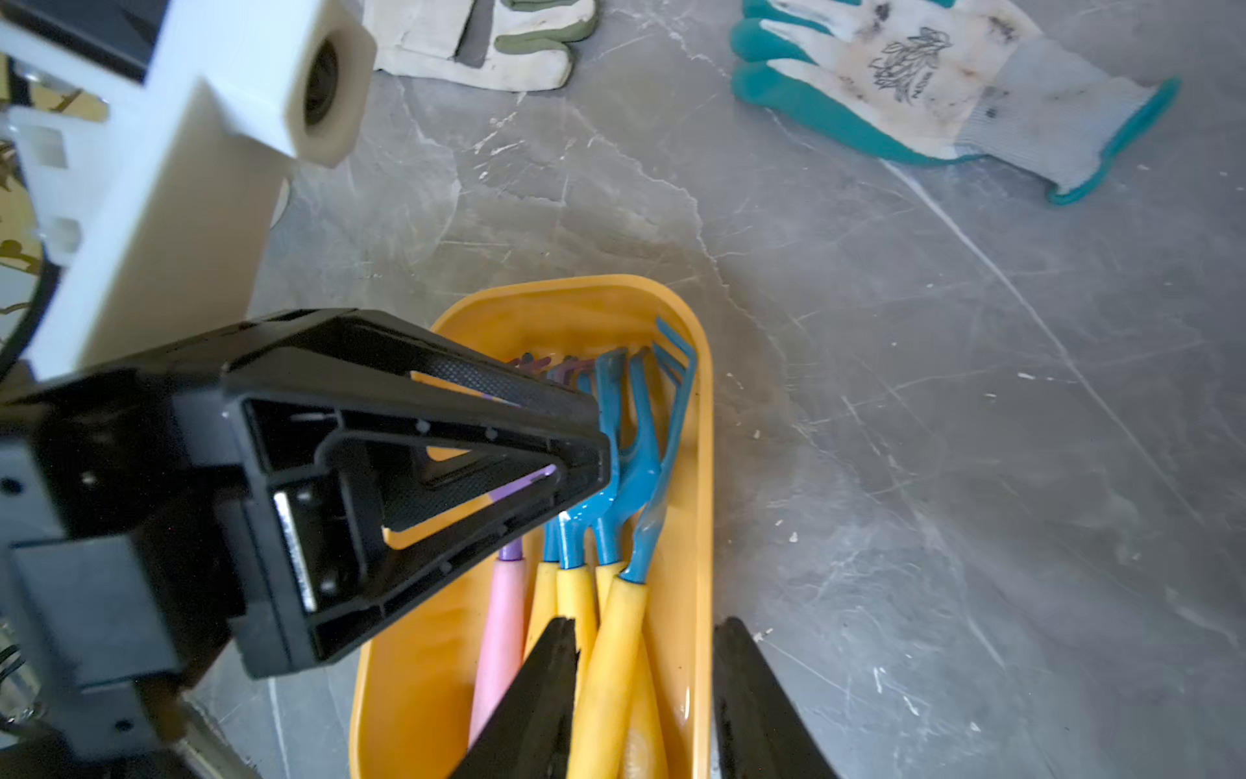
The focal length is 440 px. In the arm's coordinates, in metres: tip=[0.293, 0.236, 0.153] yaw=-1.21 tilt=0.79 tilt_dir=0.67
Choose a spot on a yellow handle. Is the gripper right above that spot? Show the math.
Yellow handle: pixel (603, 709)
Where the gripper would land: (700, 589)
Offset right in the picture: about -0.045 m
Offset up in the picture: about -0.047 m
Picture right, in the arm's axes = (cos(yaw), sin(yaw)) = (cos(-1.21), sin(-1.21)) = (0.353, -0.936)
Picture up, in the arm's axes = (-sin(yaw), cos(yaw)) = (0.936, 0.353)
Move = offset right * picture right + offset up * picture up = -0.045 * (0.353, -0.936) + (-0.047) * (0.936, 0.353) = (-0.060, 0.026) m
Target = tip + move = (0.293, 0.236) + (-0.060, 0.026) = (0.233, 0.262) m
Distance to move = sqrt((-0.060)^2 + 0.026^2) = 0.065 m
Lined up (within 0.02 m)? 0.065 >= 0.02, so no
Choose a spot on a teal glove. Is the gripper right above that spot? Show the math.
Teal glove: pixel (928, 82)
Where the gripper would land: (700, 589)
Offset right in the picture: about 0.128 m
Offset up in the picture: about 0.243 m
Picture right, in the arm's axes = (cos(yaw), sin(yaw)) = (cos(-1.21), sin(-1.21)) = (0.353, -0.936)
Picture up, in the arm's axes = (-sin(yaw), cos(yaw)) = (0.936, 0.353)
Move = offset right * picture right + offset up * picture up = 0.128 * (0.353, -0.936) + 0.243 * (0.936, 0.353) = (0.273, -0.034) m
Target = tip + move = (0.293, 0.236) + (0.273, -0.034) = (0.566, 0.202) m
Distance to move = sqrt(0.273^2 + (-0.034)^2) = 0.275 m
Lined up (within 0.02 m)? 0.275 >= 0.02, so no
